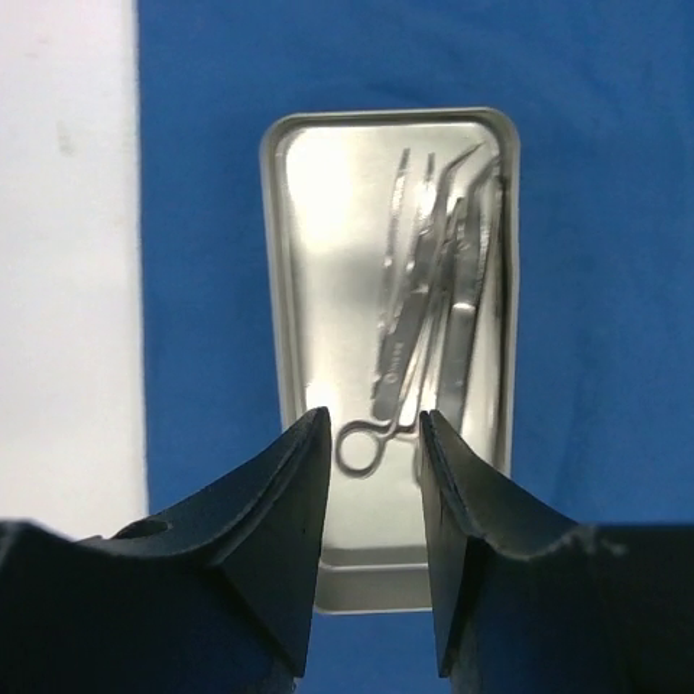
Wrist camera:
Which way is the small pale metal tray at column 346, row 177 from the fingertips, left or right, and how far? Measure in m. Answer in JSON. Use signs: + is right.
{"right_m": -0.016}
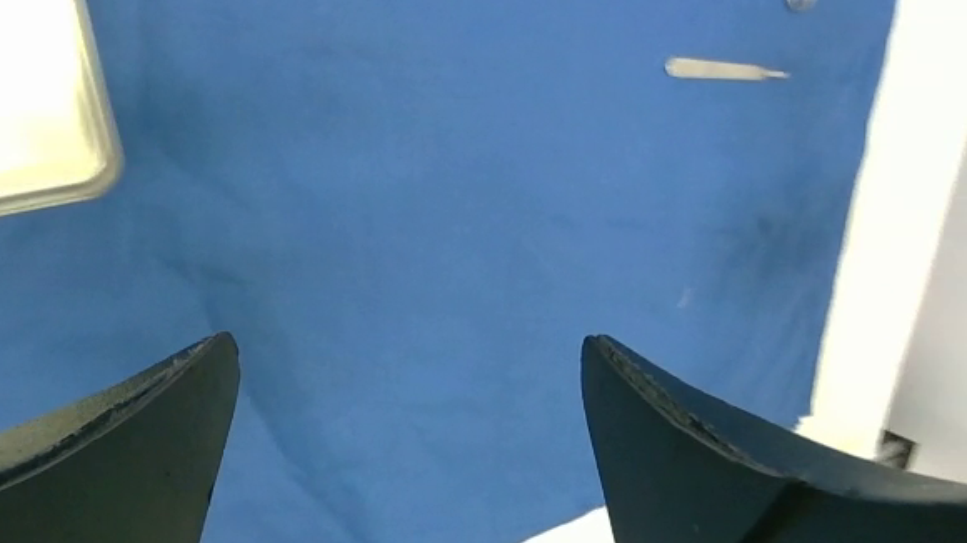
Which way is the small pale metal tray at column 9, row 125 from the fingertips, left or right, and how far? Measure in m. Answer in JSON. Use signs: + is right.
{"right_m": -0.139}
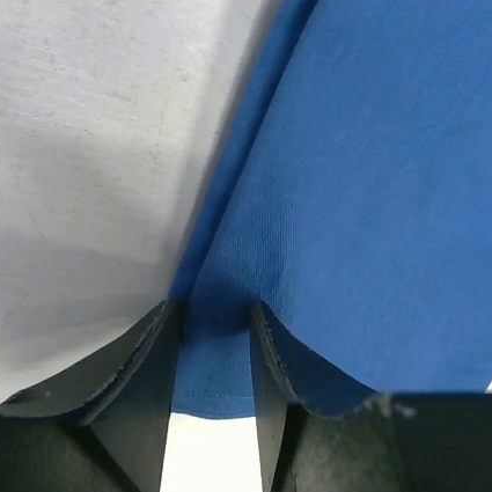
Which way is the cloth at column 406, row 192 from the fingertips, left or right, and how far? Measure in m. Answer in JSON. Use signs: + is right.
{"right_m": 0.068}
